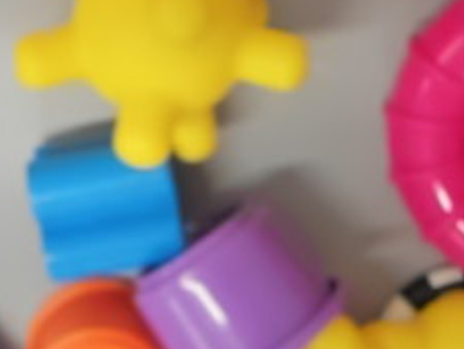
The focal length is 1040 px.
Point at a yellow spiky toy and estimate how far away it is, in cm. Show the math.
Position in the image: (166, 29)
Edges: (20, 42), (267, 18)
Apparent size = √((267 - 20)² + (42 - 18)²) = 248 px
True size ≈ 6.4 cm
Depth = focal length × true size / apparent size = 1040 × 6.4 / 248 = 26.8 cm
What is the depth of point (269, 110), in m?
0.318
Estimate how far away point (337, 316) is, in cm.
30.5
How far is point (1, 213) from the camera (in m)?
0.325
